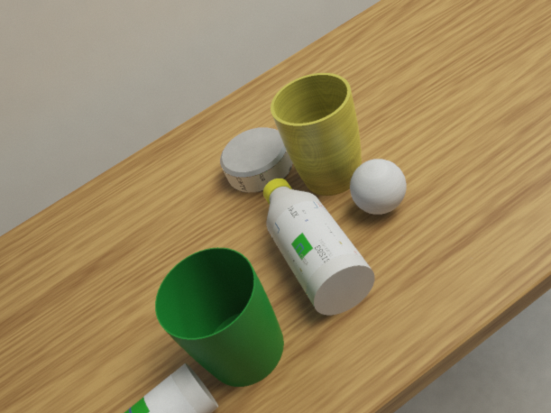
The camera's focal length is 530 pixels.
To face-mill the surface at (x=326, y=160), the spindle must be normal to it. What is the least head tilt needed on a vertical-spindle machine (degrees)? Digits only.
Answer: 87
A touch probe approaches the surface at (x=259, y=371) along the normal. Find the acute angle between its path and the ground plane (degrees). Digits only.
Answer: 5
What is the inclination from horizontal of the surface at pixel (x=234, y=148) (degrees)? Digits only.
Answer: 0
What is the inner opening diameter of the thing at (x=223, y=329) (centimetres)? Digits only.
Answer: 8
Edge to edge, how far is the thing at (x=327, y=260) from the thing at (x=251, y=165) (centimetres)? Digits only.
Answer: 3
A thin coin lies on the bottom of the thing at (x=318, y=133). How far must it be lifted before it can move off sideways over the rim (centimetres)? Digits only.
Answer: 11
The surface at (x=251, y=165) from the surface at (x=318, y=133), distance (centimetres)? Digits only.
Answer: 12
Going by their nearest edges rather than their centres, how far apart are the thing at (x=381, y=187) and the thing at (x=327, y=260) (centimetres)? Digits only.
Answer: 3
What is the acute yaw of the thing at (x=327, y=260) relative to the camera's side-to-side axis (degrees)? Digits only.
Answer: 66
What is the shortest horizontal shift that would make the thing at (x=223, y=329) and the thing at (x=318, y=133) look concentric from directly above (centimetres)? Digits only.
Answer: 23
